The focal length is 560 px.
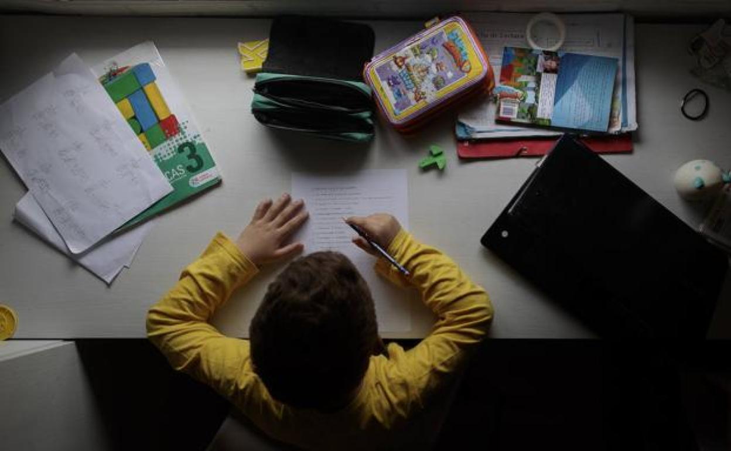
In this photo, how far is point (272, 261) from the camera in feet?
3.11

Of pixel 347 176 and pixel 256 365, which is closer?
pixel 256 365

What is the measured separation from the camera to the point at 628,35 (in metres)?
0.99

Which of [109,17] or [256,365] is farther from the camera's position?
[109,17]

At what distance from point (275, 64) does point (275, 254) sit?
1.10 ft

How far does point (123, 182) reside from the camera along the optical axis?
99 cm

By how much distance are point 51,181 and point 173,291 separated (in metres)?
0.31

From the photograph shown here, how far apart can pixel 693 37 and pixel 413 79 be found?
20.1 inches

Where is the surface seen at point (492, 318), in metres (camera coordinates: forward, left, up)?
(0.90, -0.21, -0.15)

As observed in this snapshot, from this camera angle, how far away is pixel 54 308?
0.96m

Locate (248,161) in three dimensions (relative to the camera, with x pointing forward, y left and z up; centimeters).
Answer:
(99, 21, 11)

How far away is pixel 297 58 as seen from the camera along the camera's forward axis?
3.23ft

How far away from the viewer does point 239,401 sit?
0.85m

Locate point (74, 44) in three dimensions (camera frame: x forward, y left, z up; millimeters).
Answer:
(1039, 542, 336)

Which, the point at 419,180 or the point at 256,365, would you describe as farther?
the point at 419,180

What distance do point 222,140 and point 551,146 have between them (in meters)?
0.58

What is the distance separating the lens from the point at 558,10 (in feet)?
3.29

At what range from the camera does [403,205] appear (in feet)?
3.16

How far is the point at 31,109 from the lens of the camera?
1006 millimetres

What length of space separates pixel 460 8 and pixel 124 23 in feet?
2.04

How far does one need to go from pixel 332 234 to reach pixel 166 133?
0.35 m
